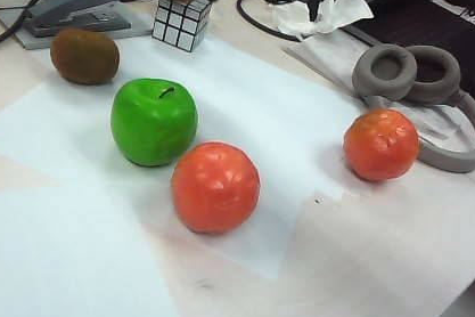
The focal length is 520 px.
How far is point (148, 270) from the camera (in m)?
0.40
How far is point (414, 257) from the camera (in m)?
0.50
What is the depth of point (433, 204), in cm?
57.5
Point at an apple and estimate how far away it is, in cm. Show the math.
Pixel: (153, 111)
Edges: (154, 79), (154, 165)
Span in pixels = 165 - 79 = 86 px
Physical span: about 7.9 cm
Depth = focal length * physical span / span in pixels = 520 * 7.9 / 86 = 47.8 cm
